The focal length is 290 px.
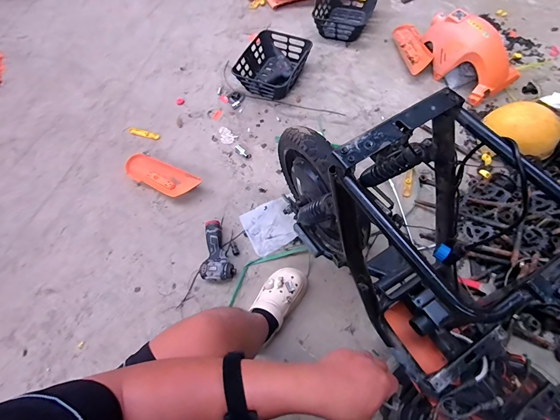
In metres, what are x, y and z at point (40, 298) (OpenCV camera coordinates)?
(-0.853, 0.314, 1.037)

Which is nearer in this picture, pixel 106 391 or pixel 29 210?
pixel 106 391

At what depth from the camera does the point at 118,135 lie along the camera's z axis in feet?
4.326

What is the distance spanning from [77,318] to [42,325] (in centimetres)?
12.2

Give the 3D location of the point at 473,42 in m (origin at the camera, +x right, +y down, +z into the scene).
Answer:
(0.800, -0.691, 1.207)

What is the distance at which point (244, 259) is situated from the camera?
3.387 feet

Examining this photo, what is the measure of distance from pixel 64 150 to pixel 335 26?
1.485 metres

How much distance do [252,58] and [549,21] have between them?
1621 millimetres

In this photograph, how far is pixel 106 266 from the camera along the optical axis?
1.057m

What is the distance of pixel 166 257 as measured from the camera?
1.064 metres

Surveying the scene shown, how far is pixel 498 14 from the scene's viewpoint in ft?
5.214

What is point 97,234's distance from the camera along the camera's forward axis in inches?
43.86

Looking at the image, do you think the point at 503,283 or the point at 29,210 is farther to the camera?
the point at 29,210

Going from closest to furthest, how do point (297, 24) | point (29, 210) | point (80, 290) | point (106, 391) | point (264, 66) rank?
point (106, 391), point (80, 290), point (29, 210), point (264, 66), point (297, 24)

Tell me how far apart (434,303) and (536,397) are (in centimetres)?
25.3

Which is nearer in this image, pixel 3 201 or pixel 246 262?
pixel 246 262

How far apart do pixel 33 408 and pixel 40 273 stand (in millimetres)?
1054

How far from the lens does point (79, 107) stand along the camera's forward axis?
4.621 feet

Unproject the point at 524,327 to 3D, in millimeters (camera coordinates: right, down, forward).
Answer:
(758, 364, 904)

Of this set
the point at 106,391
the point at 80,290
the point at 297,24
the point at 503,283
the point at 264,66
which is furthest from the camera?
the point at 297,24

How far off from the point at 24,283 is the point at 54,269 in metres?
0.122

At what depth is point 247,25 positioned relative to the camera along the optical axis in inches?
66.91

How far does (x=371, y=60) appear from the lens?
147.5 cm
